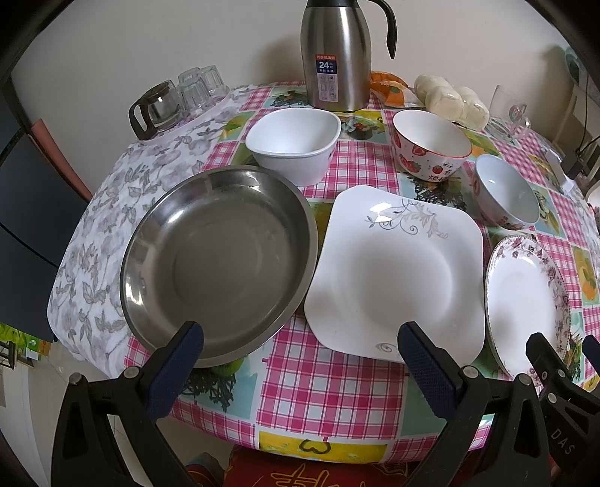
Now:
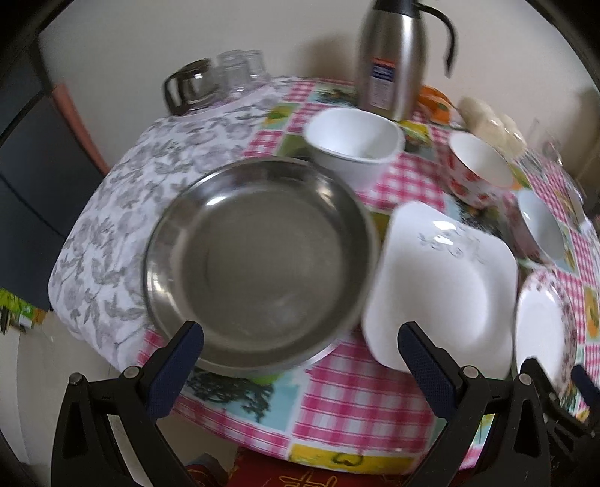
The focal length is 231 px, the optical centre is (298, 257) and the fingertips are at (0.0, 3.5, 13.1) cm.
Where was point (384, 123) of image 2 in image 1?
[326, 116]
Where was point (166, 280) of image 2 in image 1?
[140, 292]
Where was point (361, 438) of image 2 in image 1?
[325, 424]
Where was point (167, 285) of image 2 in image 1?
[141, 296]
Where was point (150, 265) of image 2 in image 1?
[126, 280]
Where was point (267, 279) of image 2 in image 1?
[224, 280]
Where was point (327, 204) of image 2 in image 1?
[273, 203]
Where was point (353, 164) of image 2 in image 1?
[290, 161]
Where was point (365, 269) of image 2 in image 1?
[307, 258]
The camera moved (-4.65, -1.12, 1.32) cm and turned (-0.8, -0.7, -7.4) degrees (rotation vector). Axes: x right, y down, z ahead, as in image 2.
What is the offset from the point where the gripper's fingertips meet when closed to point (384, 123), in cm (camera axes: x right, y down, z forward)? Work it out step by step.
Match in image 1: (326, 116)
Lens distortion: too large to triangulate
Depth: about 23.9 cm
Right of the camera: about 10.7 cm
Down from the camera: about -16.8 cm
From the fingertips = (right, down, depth) - fingertips = (10.7, -16.8, 23.9) - (0.0, 3.5, 13.1) = (10.7, -20.3, 10.8) cm
Between the fingers? no
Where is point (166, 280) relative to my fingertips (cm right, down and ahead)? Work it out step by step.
Match in image 1: (140, 292)
Lens distortion: too large to triangulate
Depth: about 20.9 cm
Right of the camera: about -13.6 cm
Down from the camera: about 2.4 cm
From the fingertips = (right, down, depth) - fingertips = (-13.6, 2.4, 20.9) - (0.0, 3.5, 13.1) = (-13.6, -1.1, 7.8) cm
Between the fingers? no
